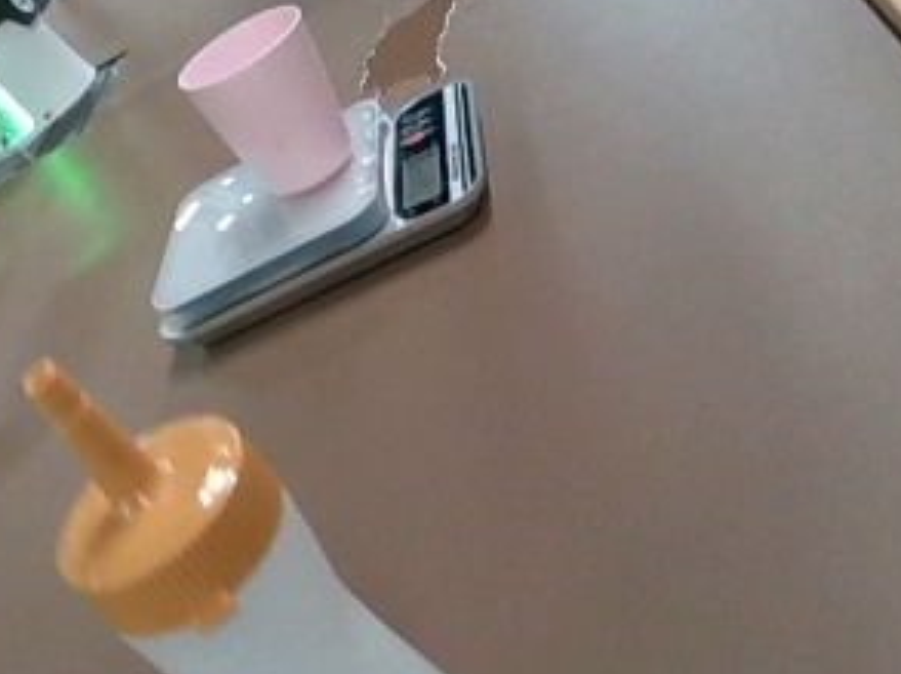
To reach the small silver scale at (250, 253), the brownish spilled puddle would have to move horizontally in the image, toward the left.
Since the brownish spilled puddle won't move, the pink cup must go to the right in the image to meet it.
The small silver scale at (250, 253) is the target; the vertical direction the brownish spilled puddle needs to travel in the image is down.
In image terms, the vertical direction the pink cup must move to reach the small silver scale at (250, 253) is down.
